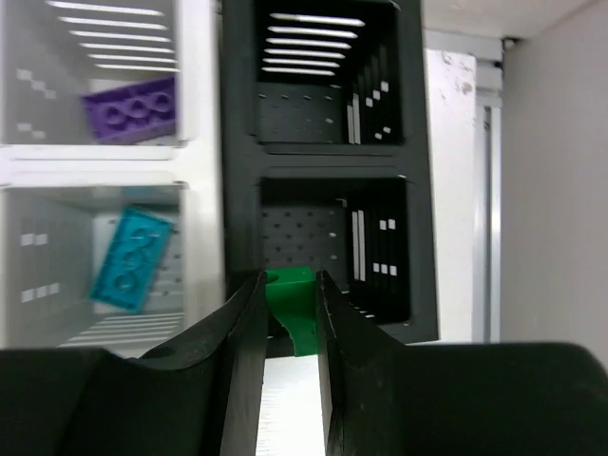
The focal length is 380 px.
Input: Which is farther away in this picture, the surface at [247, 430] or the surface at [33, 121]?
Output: The surface at [33, 121].
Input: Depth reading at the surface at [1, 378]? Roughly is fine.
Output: 0.03 metres.
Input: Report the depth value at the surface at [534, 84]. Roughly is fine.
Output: 0.37 metres.
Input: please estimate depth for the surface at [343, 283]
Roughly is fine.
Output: 0.29 metres.
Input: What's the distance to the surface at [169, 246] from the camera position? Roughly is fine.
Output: 0.27 metres.
